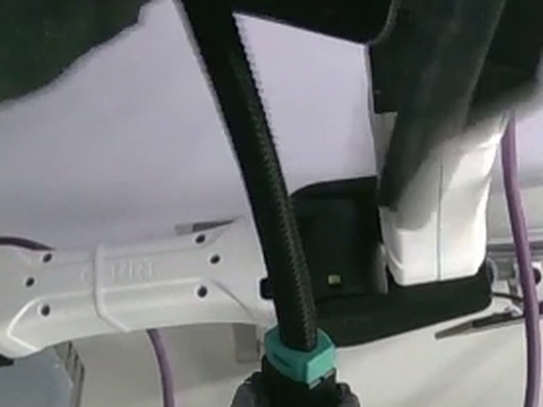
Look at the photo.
The camera sees the spot at pixel 433,299 at a depth of 44 cm.
From the viewpoint of this photo, the spot at pixel 32,384 is 96 cm away.
Of the spot at pixel 205,170 and the spot at pixel 209,242, the more distant from the viewpoint is the spot at pixel 205,170.
The z-distance from the camera to the spot at pixel 213,199 is 91 cm.
The distance from the camera to the spot at pixel 351,341 is 46 cm.
The depth of the spot at pixel 158,248 is 51 cm.
The distance separating the spot at pixel 213,199 and the spot at pixel 158,248 is roughly 40 cm.
